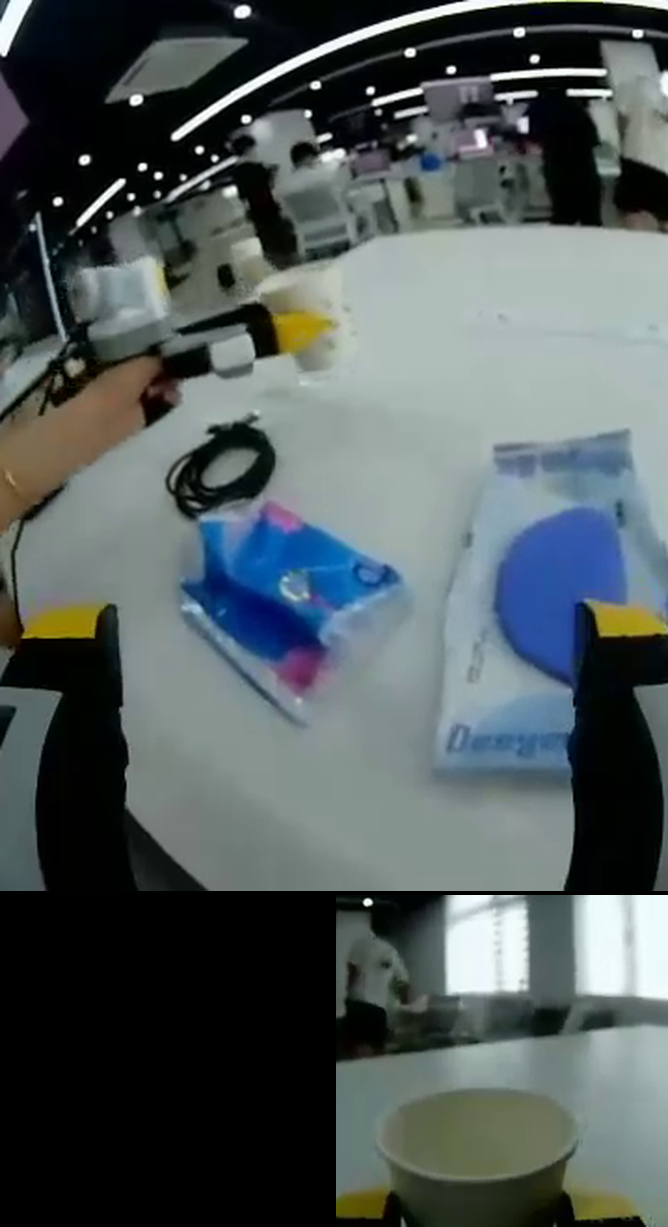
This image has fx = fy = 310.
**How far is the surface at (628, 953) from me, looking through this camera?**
2.39 metres

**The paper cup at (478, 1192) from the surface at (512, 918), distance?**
3.66 metres

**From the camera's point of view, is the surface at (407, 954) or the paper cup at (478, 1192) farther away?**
The surface at (407, 954)

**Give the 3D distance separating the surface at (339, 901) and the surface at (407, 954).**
1.67 metres

